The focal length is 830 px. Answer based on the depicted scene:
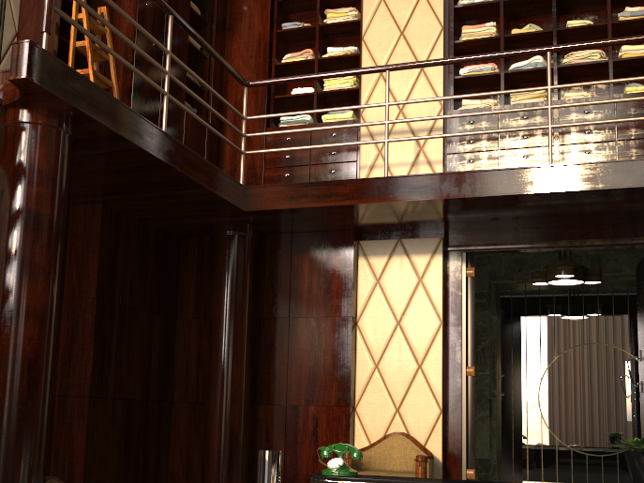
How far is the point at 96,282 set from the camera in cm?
514

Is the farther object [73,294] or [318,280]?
[318,280]

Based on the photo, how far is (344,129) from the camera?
6.16m

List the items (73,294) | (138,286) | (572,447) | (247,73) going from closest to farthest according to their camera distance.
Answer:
(73,294) → (138,286) → (247,73) → (572,447)

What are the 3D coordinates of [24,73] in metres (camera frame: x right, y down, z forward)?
(-1.19, -0.67, 3.35)

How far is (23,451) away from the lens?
338 cm

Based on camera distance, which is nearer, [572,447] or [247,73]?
[247,73]

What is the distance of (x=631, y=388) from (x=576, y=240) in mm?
2045

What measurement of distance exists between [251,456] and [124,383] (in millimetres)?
1032

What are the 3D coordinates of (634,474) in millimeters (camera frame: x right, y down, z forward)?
(1158, 863, 3071)

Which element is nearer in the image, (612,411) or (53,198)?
(53,198)

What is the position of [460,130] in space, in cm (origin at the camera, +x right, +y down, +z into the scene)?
(97, -77, 587)

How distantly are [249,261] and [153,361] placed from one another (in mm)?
977

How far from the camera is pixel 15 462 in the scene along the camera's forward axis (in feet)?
11.0

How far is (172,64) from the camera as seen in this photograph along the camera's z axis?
582 centimetres

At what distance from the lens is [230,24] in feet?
21.8

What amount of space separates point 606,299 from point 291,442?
3.14 m

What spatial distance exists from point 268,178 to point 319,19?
4.29ft

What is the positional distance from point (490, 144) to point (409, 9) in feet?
3.90

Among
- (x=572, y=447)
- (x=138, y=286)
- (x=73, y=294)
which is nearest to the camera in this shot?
(x=73, y=294)

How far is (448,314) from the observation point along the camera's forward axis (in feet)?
18.7

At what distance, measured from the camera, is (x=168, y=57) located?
4.59 meters

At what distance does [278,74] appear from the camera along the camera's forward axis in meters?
6.60
